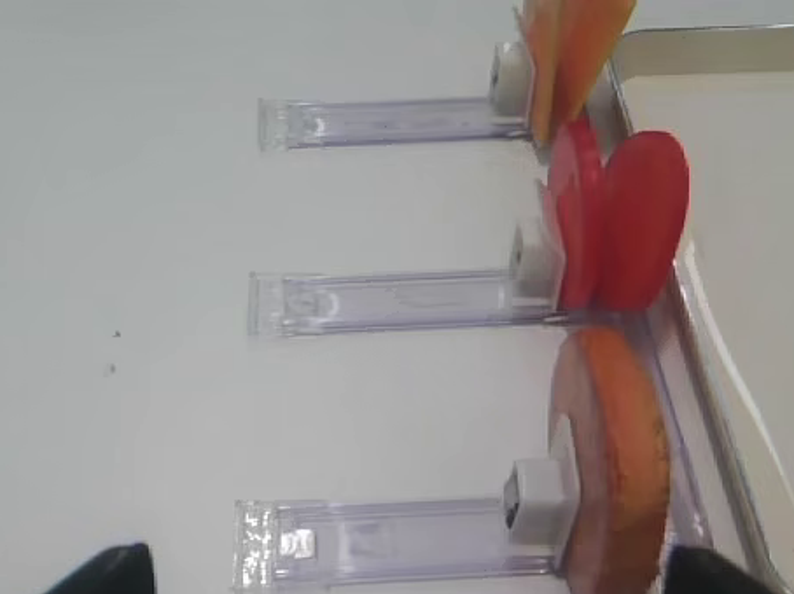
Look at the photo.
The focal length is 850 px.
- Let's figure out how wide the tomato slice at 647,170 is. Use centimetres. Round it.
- 3 cm
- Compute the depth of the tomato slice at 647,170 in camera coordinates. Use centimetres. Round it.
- 36 cm
